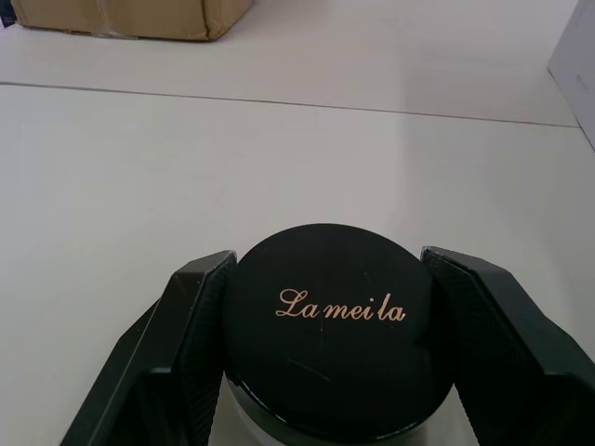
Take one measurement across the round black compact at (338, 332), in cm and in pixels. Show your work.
Real size ≈ 4.5 cm
Edges: (225, 337), (448, 329)
Size in the image = √((448 − 225)² + (337 − 329)²) = 223 px
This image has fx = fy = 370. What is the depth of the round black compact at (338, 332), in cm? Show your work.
Distance from the camera = focal length × real size / size in the image = 370 × 4.5 / 223 = 7.5 cm
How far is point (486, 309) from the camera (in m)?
0.064
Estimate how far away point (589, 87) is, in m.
0.187
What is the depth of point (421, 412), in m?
0.063
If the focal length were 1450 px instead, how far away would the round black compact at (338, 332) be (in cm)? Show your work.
Distance from the camera = focal length × real size / size in the image = 1450 × 4.5 / 223 = 29.3 cm
